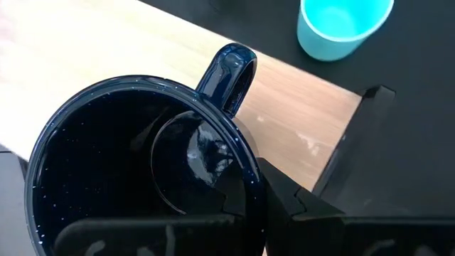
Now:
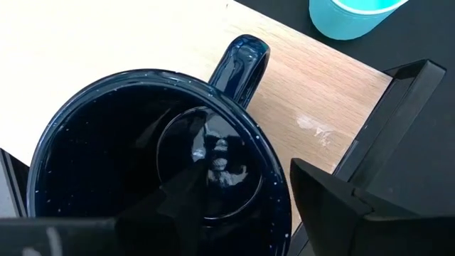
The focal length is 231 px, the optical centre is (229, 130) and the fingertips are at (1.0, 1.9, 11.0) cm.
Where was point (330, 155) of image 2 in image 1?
[317, 162]
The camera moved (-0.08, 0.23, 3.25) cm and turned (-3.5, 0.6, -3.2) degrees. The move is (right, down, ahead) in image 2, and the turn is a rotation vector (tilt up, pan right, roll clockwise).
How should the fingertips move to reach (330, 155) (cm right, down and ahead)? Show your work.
In image 1: (317, 162)
Lens distortion: small
Without the rotation = (317, 162) rotated by (3.5, -0.6, 3.2) degrees = (312, 152)
Disparity in x = 312 - 330 = -18 px
Pixels from centre = 312 - 229 = 83 px
Depth = (focal length * move right - pixels from centre * move ahead) / disparity = (231 * (-0.08) - 83 * 3.25) / (-18) = (-18.48 - 269.75) / (-18) = -288.23 / (-18) = 16.0 cm
Right of the camera = (x - centre x) * depth / focal length = (330 - 229) * 16.0 / 231 = 7.0 cm
Down from the camera = (y - centre y) * depth / focal length = (155 - 130) * 16.0 / 231 = 1.7 cm
From the fingertips = (right, down, depth) - fingertips = (7.0, 1.7, 16.0) - (1.0, 1.9, 11.0) = (6.0, -0.2, 5.0) cm
Would the fingertips close on that exact spot? no
